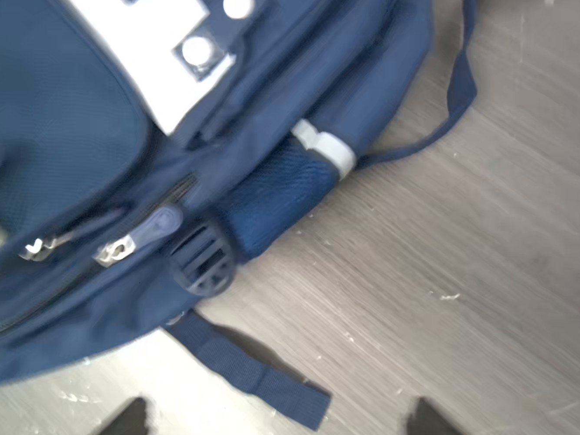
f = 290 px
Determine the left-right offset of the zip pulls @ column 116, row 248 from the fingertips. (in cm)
It's 8 centimetres to the left.
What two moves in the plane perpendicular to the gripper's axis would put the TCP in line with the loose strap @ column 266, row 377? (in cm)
The gripper should go 1 centimetre to the left and 8 centimetres down.
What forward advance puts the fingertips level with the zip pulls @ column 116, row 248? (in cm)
7 centimetres ahead.
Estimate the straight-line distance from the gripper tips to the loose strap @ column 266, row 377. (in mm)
approx 118 millimetres
